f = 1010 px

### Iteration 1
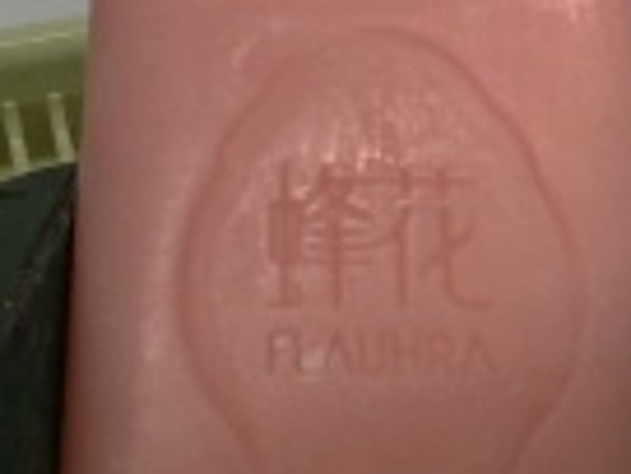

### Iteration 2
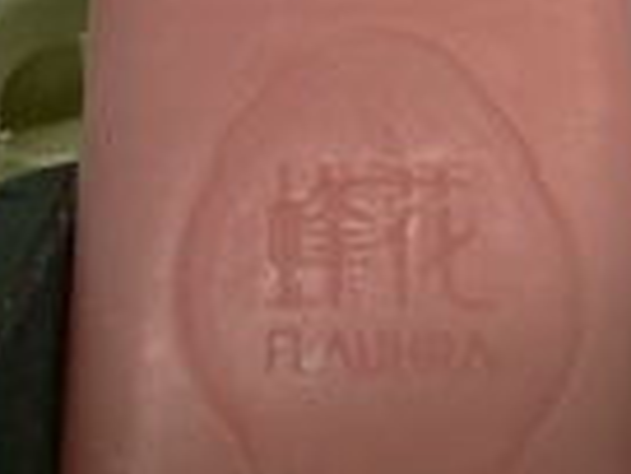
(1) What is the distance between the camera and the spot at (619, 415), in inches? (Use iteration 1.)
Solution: 3.2
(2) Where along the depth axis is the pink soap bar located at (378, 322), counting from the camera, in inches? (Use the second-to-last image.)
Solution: 3.1
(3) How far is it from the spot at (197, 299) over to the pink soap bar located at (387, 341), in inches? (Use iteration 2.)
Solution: 0.6
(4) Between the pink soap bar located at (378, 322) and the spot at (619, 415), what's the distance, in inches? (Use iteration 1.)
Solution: 0.8
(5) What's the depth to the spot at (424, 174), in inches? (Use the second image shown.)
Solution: 3.2
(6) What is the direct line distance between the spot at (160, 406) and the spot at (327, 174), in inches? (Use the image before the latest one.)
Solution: 0.9
